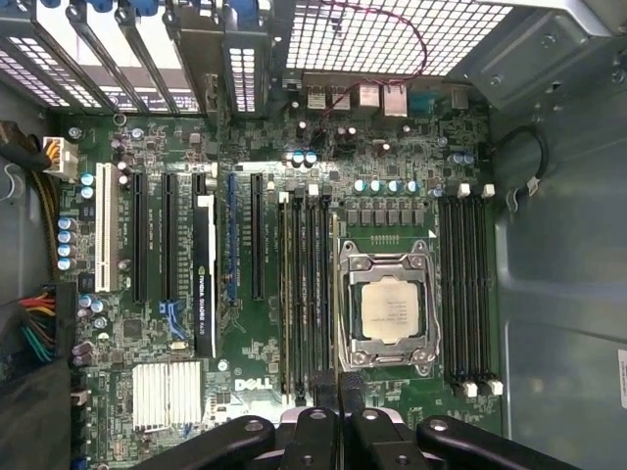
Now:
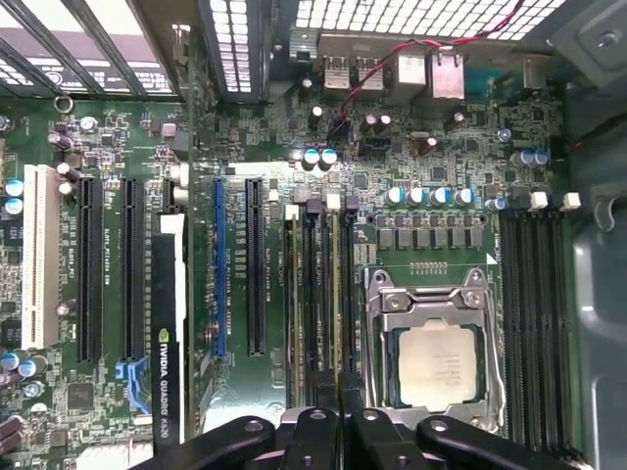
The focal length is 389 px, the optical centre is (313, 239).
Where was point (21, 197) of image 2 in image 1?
[92, 186]
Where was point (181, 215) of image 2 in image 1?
[212, 196]
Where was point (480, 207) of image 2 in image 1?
[424, 195]
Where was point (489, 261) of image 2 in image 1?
[430, 235]
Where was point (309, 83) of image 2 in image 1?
[296, 105]
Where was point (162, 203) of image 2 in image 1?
[190, 190]
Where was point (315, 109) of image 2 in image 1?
[301, 123]
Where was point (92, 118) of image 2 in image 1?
[140, 130]
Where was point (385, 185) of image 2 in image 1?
[353, 178]
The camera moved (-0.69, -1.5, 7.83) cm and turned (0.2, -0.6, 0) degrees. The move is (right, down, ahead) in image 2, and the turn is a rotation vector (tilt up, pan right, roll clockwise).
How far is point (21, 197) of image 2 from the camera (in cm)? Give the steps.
Same point in image 1: (92, 186)
Lens distortion: small
Corrected for the turn = (92, 186) rotated by (-0.2, 0.6, 0) degrees = (97, 188)
Disparity in x = 97 - 21 = 76 px
Pixels from centre = 97 - 313 = -216 px
Depth = (focal length · move right - pixels from centre · move ahead) / disparity = (389 · (-0.69) - (-216) · 7.83) / 76 = (-268.41 - (-1691.28)) / 76 = 1422.87 / 76 = 18.7 cm
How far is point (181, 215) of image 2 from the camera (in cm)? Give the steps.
Same point in image 1: (212, 196)
Lens distortion: small
Corrected for the turn = (212, 196) rotated by (-0.2, 0.6, 0) degrees = (216, 197)
Disparity in x = 216 - 181 = 35 px
Pixels from centre = 216 - 313 = -97 px
Depth = (focal length · move right - pixels from centre · move ahead) / disparity = (389 · (-0.69) - (-97) · 7.83) / 35 = (-268.41 - (-759.51)) / 35 = 491.1 / 35 = 14.0 cm
